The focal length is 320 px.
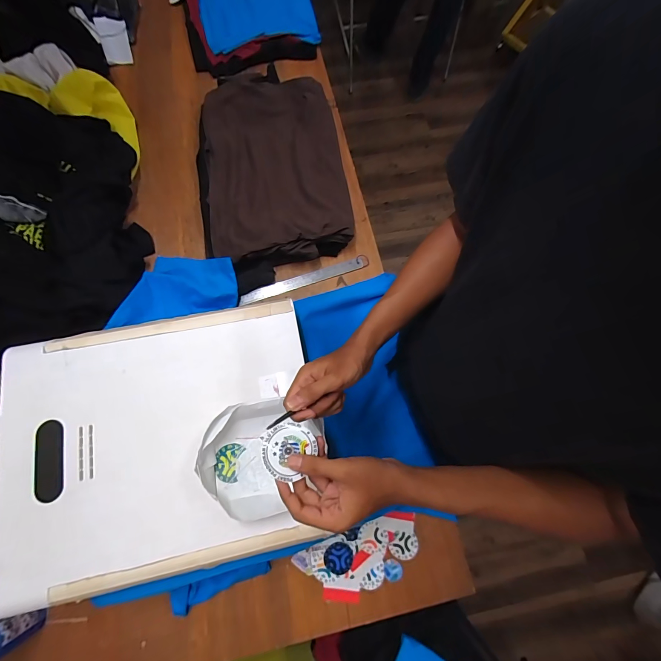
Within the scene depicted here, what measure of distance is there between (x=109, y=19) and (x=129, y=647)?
1539 millimetres

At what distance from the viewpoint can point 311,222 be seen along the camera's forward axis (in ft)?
2.474

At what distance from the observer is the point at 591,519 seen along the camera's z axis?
1.114 ft

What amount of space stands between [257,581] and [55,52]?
4.438 feet

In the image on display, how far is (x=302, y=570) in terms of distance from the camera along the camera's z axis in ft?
2.025

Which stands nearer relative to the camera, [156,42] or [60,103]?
[60,103]

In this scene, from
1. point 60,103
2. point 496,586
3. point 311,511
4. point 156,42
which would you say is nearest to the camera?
point 311,511

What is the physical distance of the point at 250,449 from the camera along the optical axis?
0.526 meters

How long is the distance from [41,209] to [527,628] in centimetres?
205.4

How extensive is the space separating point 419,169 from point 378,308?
1.701 m

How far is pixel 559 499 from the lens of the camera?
0.353m

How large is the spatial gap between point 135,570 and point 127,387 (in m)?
0.272

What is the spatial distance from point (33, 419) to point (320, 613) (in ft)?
1.983

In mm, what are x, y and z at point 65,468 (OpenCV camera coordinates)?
(-416, 216, 509)

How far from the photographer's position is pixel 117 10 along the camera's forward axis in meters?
0.955

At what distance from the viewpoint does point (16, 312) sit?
671 millimetres

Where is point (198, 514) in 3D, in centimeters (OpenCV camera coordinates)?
(-20.2, 28.3, 49.7)

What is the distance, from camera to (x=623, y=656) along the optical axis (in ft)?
3.856

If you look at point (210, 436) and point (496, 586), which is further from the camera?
point (496, 586)

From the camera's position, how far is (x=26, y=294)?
2.177ft

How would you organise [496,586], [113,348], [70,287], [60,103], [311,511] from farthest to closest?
[496,586] > [60,103] > [70,287] > [113,348] > [311,511]

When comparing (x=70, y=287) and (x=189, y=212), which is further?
(x=189, y=212)

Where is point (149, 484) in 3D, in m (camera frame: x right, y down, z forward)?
(-0.284, 0.242, 0.508)
